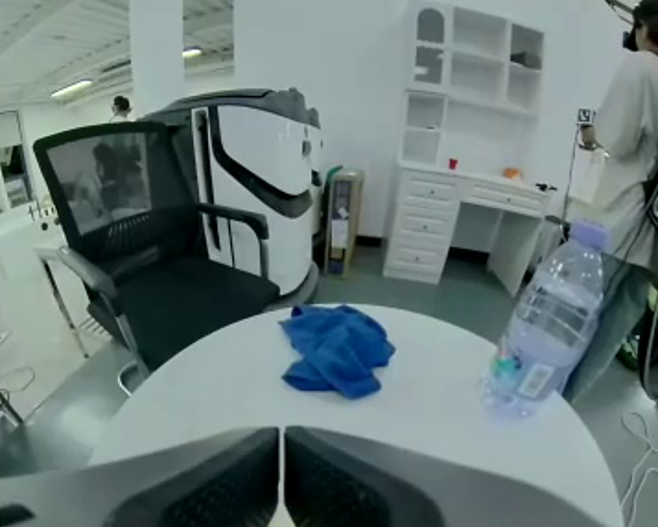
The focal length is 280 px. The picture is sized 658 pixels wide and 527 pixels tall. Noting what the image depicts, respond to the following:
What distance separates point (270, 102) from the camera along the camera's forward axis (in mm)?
919

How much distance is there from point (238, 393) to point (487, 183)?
5.977 feet

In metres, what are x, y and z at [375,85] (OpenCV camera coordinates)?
(0.372, -1.321, 1.921)

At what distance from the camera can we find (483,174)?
198.5 centimetres

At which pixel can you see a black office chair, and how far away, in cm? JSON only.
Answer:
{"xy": [161, 245], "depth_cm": 88.8}

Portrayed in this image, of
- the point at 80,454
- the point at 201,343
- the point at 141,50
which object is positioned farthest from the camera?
the point at 141,50

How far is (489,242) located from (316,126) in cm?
170.1

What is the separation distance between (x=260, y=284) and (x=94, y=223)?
56.1 centimetres

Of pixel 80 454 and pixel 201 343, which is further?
pixel 80 454

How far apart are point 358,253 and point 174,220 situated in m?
1.588

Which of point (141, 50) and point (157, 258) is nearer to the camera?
point (157, 258)

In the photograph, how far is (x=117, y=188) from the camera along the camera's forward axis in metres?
0.723

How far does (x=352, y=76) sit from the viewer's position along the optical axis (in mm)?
1910

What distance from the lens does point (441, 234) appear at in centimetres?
175.6

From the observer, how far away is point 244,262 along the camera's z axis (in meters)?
1.064

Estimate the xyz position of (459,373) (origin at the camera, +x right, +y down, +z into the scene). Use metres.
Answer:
(0.153, 0.122, 0.297)

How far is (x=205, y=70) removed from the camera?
380.5 centimetres

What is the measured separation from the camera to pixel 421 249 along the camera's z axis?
1813mm
